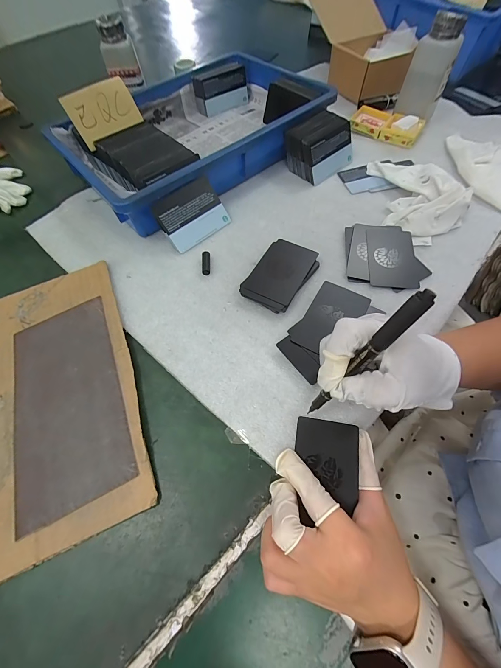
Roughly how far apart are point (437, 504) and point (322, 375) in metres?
0.199

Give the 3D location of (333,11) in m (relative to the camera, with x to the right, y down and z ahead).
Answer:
(0.137, -0.534, 0.471)

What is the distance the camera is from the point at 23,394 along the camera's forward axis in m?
0.274

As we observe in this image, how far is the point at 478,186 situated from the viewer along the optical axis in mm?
381

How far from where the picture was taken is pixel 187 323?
0.311m

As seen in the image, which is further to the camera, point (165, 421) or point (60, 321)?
point (60, 321)

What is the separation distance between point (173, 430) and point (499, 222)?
473 mm

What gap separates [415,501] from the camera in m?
0.284

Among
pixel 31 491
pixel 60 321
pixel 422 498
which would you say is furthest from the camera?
pixel 60 321

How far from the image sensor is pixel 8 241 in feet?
1.255

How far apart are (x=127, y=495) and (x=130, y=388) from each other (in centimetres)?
9.1

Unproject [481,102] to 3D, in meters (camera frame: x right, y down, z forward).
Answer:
(0.414, -0.416, 0.511)

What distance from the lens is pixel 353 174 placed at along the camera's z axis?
1.384 feet

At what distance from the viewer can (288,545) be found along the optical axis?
0.182 metres

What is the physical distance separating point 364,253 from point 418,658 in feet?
1.132

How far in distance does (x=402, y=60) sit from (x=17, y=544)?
0.829m

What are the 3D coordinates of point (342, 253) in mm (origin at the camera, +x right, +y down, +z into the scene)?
(113, -100, 351)

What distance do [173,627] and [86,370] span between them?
21.6cm

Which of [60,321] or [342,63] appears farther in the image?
[342,63]

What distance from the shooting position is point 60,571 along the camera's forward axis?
0.696ft

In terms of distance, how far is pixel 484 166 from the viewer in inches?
16.31

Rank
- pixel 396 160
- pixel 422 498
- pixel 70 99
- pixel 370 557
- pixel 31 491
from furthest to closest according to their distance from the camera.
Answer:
pixel 396 160 > pixel 70 99 > pixel 422 498 > pixel 31 491 > pixel 370 557

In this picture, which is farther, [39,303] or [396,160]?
[396,160]
